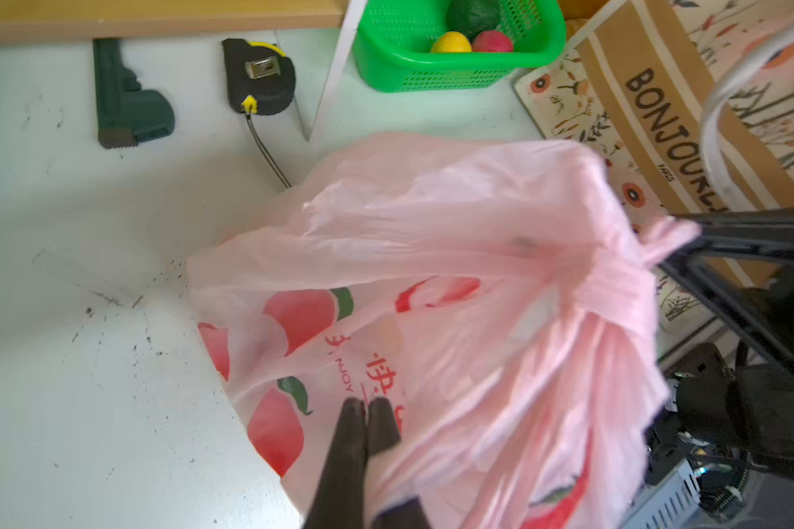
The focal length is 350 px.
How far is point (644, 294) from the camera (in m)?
0.095
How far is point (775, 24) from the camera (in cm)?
28.4
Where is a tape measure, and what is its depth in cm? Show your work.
Pixel: (257, 66)
Opposite edges: (259, 41), (259, 114)
Span in pixels = 114 - 41 = 73 px
Actual span: about 7.1 cm
Distance = focal length * actual span / span in pixels = 350 * 7.1 / 73 = 34.0 cm
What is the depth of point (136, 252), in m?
0.306
